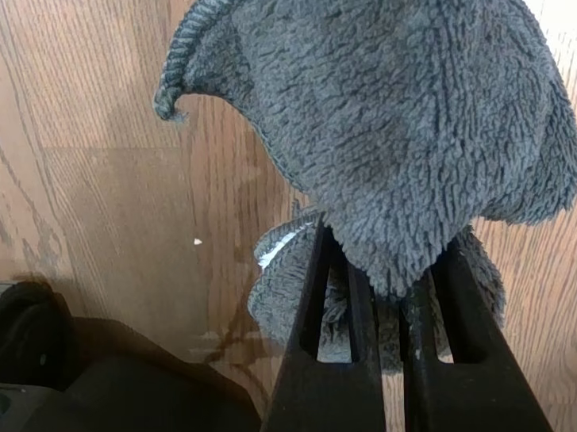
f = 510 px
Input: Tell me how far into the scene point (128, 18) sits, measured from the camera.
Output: 0.417 metres
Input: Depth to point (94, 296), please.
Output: 0.537 metres
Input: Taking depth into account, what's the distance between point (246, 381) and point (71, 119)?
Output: 0.316 metres
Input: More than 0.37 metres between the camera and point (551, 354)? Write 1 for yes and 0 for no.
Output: 1
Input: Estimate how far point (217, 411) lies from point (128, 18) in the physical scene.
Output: 0.363 metres
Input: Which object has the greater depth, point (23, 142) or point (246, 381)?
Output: point (246, 381)
